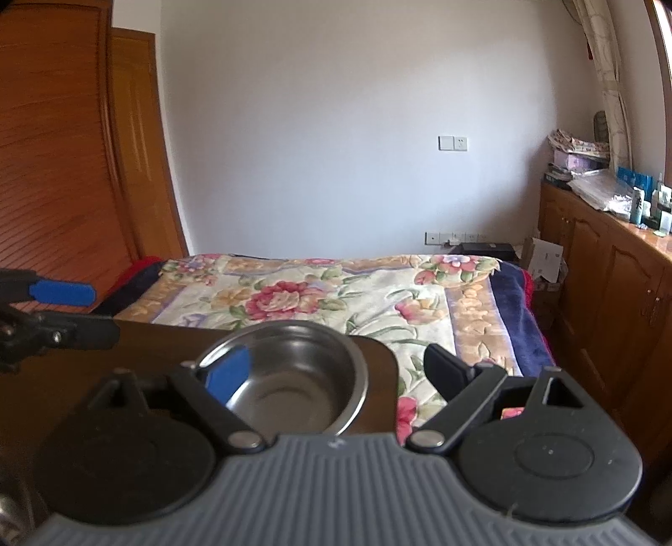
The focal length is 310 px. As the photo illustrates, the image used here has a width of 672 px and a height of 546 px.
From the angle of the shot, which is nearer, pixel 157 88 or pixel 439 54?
pixel 439 54

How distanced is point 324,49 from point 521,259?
66.34 inches

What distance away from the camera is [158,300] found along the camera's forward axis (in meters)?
1.007

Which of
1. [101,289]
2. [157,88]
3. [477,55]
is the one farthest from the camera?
[157,88]

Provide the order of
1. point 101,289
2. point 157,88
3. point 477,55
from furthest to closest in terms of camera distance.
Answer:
point 157,88
point 477,55
point 101,289

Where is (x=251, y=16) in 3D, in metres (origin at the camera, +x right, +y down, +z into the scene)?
(-0.568, -1.662, 1.400)

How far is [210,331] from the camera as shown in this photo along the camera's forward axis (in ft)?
1.009

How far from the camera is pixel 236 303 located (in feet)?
3.398

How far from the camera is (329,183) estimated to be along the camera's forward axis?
1.848 m

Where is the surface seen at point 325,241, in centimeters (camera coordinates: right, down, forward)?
(-10.0, -23.8, 202.8)

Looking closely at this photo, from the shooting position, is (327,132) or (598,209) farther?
(327,132)

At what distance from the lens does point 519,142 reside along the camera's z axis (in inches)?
58.23

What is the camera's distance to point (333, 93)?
5.209 ft

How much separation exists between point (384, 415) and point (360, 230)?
1793mm

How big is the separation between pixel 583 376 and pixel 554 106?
149.1cm

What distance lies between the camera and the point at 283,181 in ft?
6.223

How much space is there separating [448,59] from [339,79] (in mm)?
639

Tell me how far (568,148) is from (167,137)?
255.2cm

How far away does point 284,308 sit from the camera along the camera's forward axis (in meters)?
0.988

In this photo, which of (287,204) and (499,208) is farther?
(287,204)

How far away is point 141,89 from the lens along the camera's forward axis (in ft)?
4.799

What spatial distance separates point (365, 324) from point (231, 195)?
1567 millimetres

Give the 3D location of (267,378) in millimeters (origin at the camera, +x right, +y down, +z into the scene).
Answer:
(-51, 70, 206)
